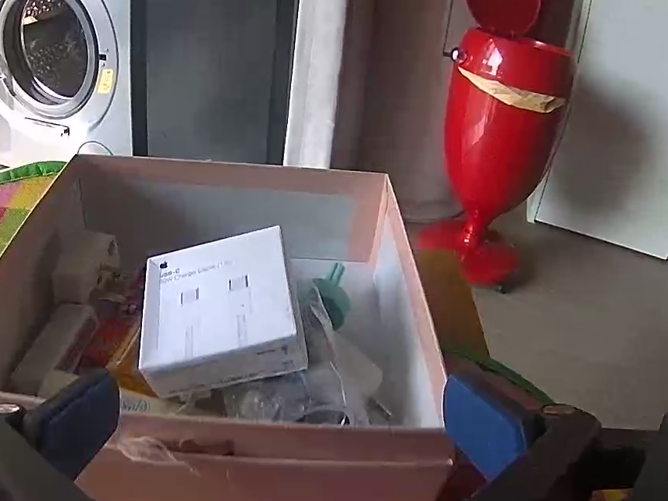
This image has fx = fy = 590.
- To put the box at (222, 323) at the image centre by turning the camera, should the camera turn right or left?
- Left
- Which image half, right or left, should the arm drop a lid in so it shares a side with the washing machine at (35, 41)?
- Left
